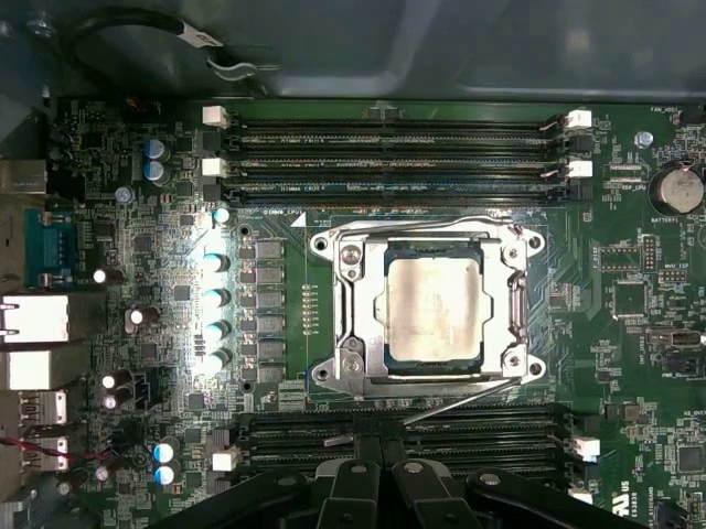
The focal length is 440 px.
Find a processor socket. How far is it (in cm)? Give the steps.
Location: (430, 302)
Edge pixels: (334, 308), (525, 306)
Span in the image = sqrt((525 - 334)^2 + (308 - 306)^2) = 191 px
Actual span ≈ 8.3 cm
Depth = focal length * actual span / span in the image = 440 * 8.3 / 191 = 19.1 cm
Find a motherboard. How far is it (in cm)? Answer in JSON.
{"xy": [310, 267], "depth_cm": 18.9}
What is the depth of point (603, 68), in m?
0.169
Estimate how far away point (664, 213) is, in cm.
19.8
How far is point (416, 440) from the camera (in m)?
0.188
